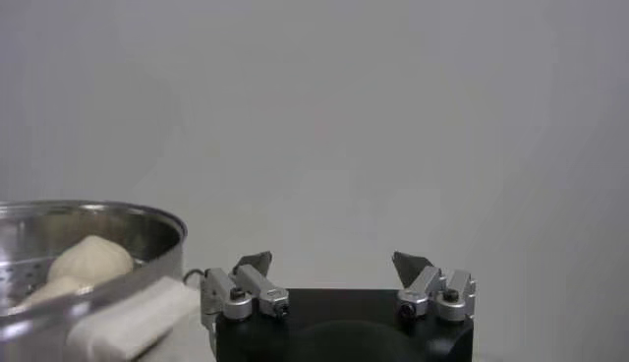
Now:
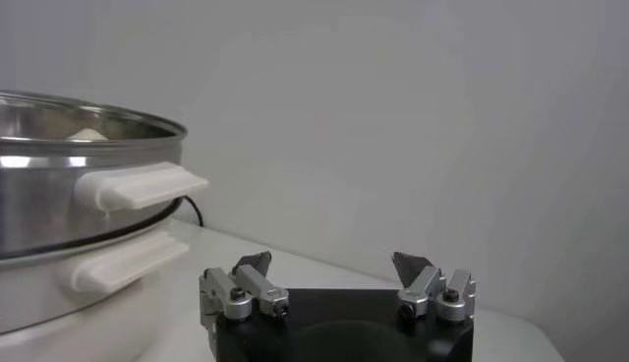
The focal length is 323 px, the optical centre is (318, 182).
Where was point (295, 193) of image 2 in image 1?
[305, 256]
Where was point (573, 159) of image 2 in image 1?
[592, 200]
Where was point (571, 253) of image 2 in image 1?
[608, 299]
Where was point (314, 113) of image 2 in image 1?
[315, 175]
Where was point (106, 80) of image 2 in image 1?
[111, 160]
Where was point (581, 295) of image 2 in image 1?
out of view
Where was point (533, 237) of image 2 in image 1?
[562, 284]
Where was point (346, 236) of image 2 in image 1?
hidden
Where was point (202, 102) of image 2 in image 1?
[204, 174]
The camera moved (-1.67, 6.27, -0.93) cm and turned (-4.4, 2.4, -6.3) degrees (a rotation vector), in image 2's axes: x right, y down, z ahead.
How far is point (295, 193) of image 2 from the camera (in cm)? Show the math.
In image 1: (305, 256)
Lens distortion: small
Corrected for the turn = (305, 256) rotated by (4.4, -2.4, 6.3) degrees = (285, 228)
Shift in y = 228 - 193 = 35 px
Pixels from centre = 228 - 182 = 46 px
Depth = (focal length · move down - pixels from centre · move ahead) / shift = (323 · 6.27 - 46 · (-0.93)) / 35 = (2025.21 - (-42.78)) / 35 = 2067.99 / 35 = 59.1 cm
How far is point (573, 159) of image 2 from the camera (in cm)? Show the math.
In image 1: (592, 200)
Lens distortion: small
Corrected for the turn = (592, 200) rotated by (4.4, -2.4, 6.3) degrees = (566, 203)
Shift in y = 203 - 159 = 44 px
Pixels from centre = 203 - 182 = 21 px
Depth = (focal length · move down - pixels from centre · move ahead) / shift = (323 · 6.27 - 21 · (-0.93)) / 44 = (2025.21 - (-19.53)) / 44 = 2044.74 / 44 = 46.5 cm
